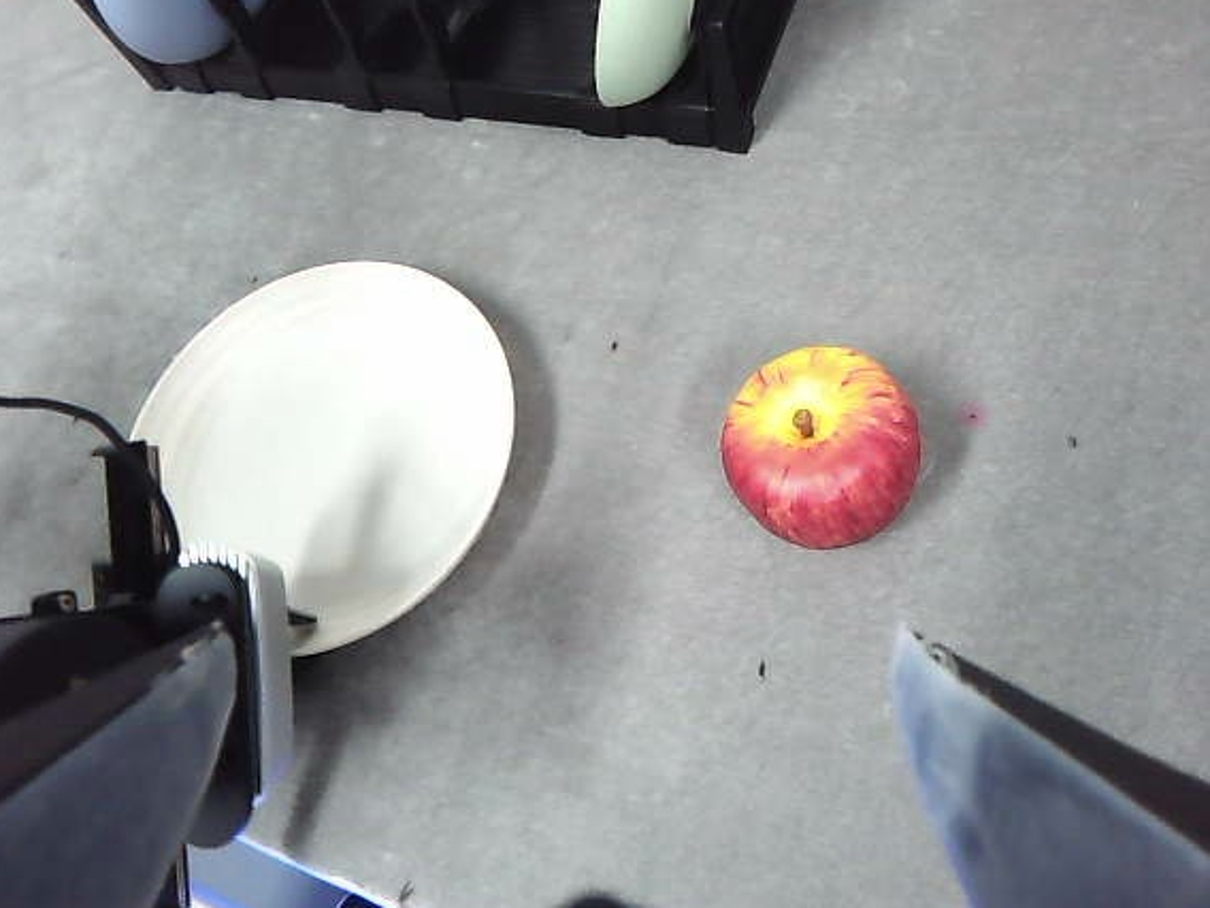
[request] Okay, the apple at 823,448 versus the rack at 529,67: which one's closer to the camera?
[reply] Should be the apple.
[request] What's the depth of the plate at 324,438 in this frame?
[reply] Depth: 47.4cm.
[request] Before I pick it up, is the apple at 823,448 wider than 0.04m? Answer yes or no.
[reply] Yes
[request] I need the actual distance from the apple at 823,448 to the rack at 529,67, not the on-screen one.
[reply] They're about 31.0cm apart.
